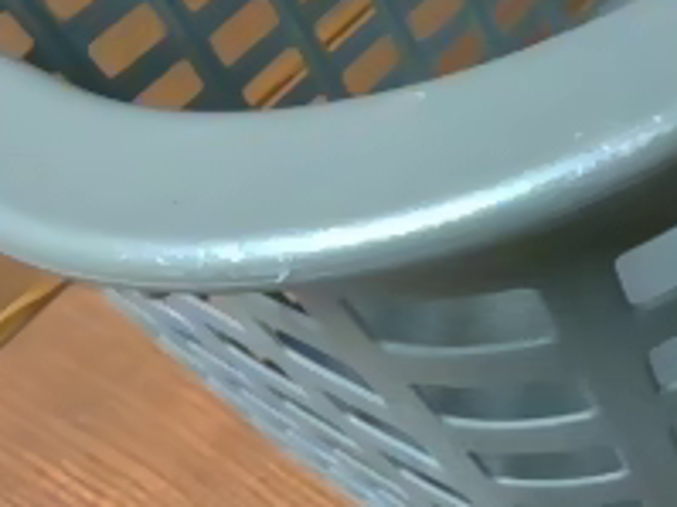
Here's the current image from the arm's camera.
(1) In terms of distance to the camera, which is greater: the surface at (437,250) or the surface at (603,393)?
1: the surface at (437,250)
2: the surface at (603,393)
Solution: 2
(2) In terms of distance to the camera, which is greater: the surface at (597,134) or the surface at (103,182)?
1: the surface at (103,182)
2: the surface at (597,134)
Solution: 1
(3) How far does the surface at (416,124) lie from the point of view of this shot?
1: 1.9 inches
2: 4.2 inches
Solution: 2
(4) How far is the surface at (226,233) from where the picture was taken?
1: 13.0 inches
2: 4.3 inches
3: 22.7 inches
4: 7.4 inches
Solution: 2
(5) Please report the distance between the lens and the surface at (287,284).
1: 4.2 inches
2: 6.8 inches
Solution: 1
